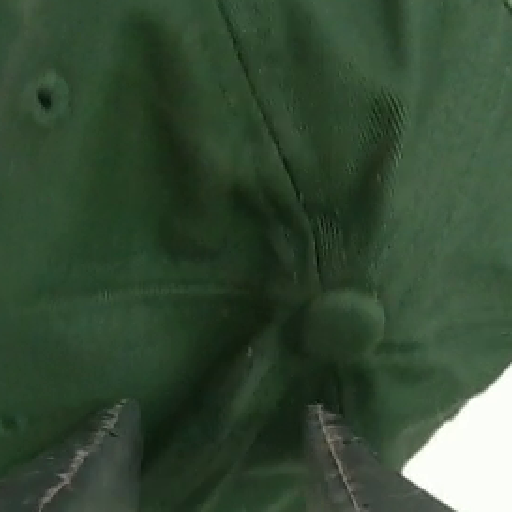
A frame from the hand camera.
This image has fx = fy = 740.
If someone named the wrong side of the top button located at (342, 321) for the green cap located at (188, 154) from the camera's view, which side would a correction say: left or right? left
Hauling the top button located at (342, 321) over to the green cap located at (188, 154), which side of the top button located at (342, 321) is the trailing side, right or left? right
